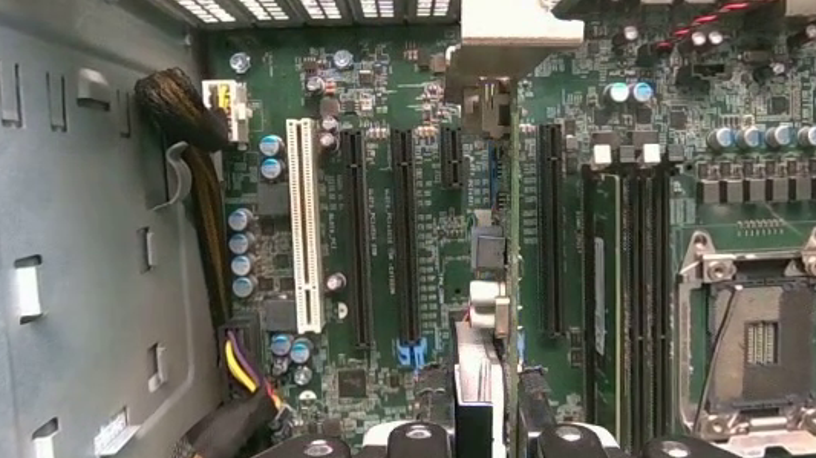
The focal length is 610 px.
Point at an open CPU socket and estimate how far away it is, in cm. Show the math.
Location: (763, 345)
Edges: (758, 251), (760, 454)
Apparent size = sqrt((760 - 758)^2 + (454 - 251)^2) = 203 px
Real size: about 8.9 cm
Depth = focal length * real size / apparent size = 610 * 8.9 / 203 = 26.7 cm
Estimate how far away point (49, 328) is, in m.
0.139
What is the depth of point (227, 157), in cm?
24.7
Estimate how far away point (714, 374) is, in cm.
26.6
